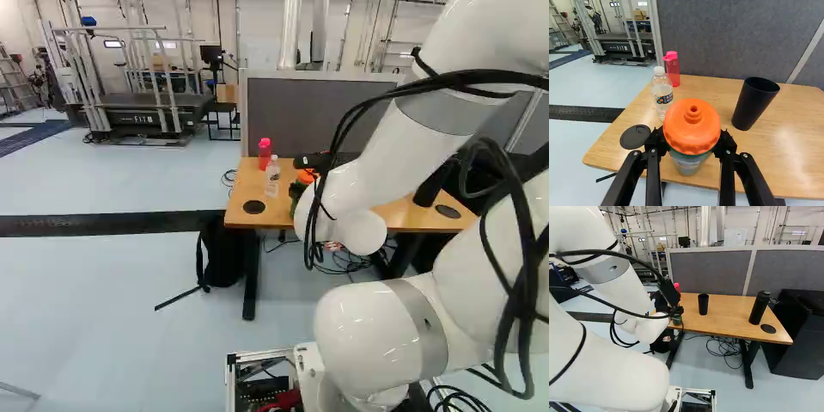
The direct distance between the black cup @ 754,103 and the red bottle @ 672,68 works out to 39cm.
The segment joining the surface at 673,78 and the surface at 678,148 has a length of 48cm.
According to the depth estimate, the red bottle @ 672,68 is 50cm from the camera.
